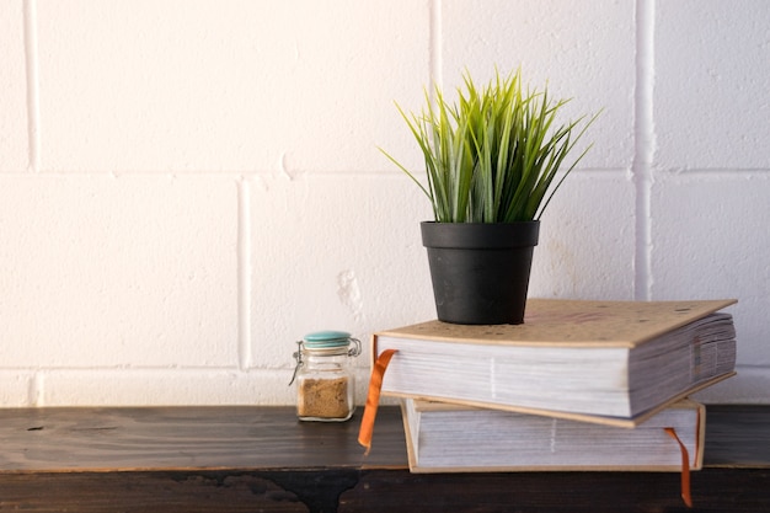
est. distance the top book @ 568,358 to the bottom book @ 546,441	3.0in.
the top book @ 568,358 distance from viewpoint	32.2in.
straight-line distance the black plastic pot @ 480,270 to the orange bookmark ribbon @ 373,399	5.3in.
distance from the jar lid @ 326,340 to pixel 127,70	12.4in.
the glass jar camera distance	39.6in.
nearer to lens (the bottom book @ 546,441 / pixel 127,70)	The bottom book @ 546,441.
